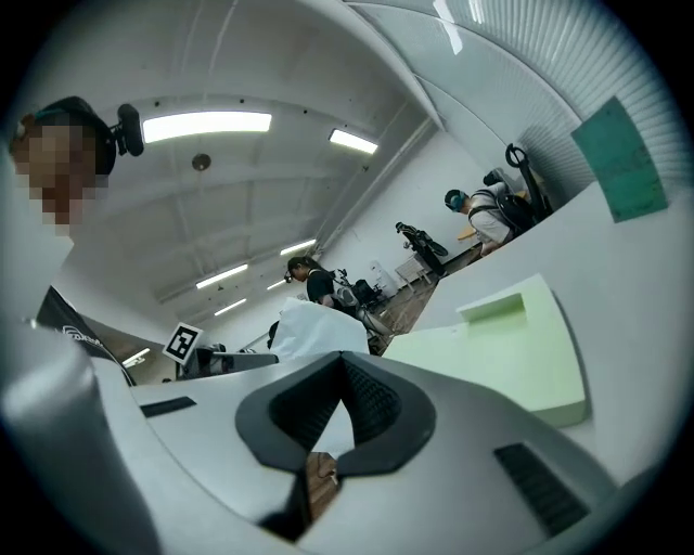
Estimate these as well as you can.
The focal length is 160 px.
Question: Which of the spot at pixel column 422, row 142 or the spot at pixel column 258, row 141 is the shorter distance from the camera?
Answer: The spot at pixel column 258, row 141.

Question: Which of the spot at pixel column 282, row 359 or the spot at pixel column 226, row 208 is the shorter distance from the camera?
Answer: The spot at pixel column 282, row 359.

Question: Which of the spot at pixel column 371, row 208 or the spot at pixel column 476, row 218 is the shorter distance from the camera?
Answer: The spot at pixel column 476, row 218.

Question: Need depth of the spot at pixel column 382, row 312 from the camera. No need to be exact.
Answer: 14 ft.

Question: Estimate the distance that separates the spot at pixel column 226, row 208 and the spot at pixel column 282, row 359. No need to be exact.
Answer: 13 ft.

